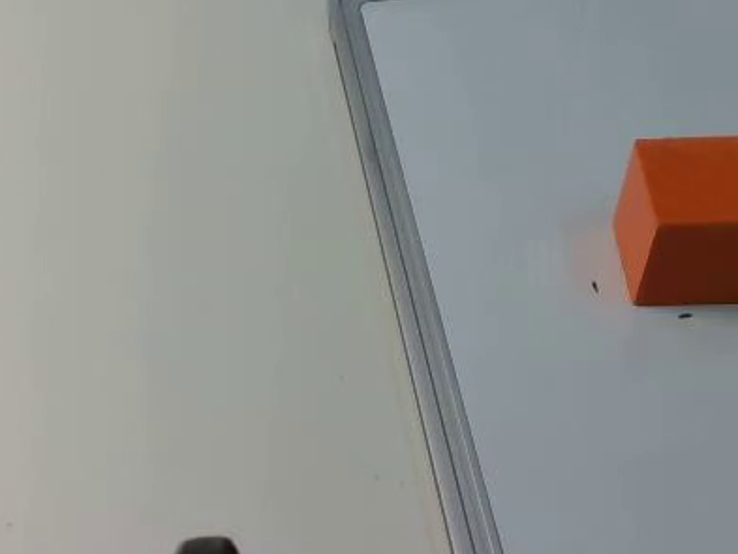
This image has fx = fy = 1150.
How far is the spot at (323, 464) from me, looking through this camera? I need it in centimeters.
Roughly 44.0 centimeters.
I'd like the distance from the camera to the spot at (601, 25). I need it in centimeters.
Roughly 62.1 centimeters.
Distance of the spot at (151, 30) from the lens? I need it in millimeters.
Roughly 618 millimeters.
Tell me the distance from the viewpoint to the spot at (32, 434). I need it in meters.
Roughly 0.443 meters.
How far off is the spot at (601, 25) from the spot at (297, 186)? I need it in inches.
Roughly 7.7 inches.
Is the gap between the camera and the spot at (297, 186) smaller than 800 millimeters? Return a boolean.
True
